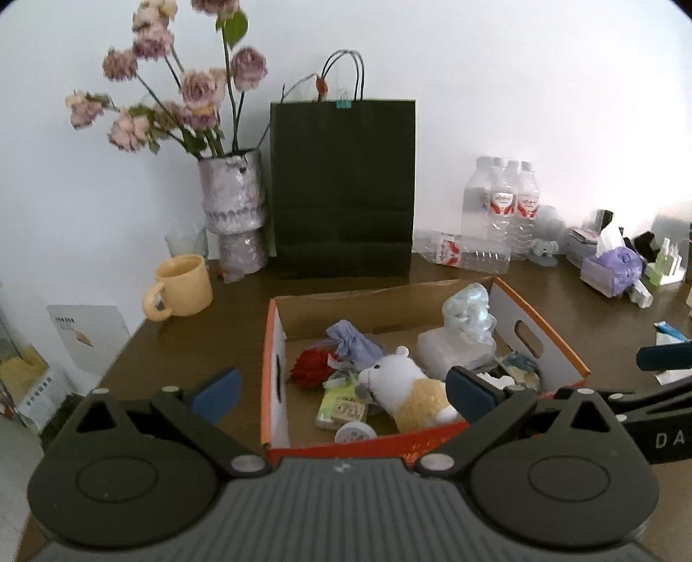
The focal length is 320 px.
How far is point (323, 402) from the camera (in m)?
0.328
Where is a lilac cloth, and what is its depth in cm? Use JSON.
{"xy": [352, 343], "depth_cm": 40.1}
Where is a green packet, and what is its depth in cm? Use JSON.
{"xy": [341, 404], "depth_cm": 31.2}
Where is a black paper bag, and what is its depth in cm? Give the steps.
Pixel: (341, 185)
Opposite edges: (272, 189), (414, 187)
Apparent size = √((414 - 272)² + (189 - 187)²) = 142 px
Physical size ≈ 25.0 cm
Depth = focal length · physical size / apparent size = 320 · 25.0 / 142 = 56.3 cm
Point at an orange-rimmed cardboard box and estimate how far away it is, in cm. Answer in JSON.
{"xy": [558, 342], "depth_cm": 31.6}
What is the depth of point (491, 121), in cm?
57.1
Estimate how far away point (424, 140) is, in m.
0.604
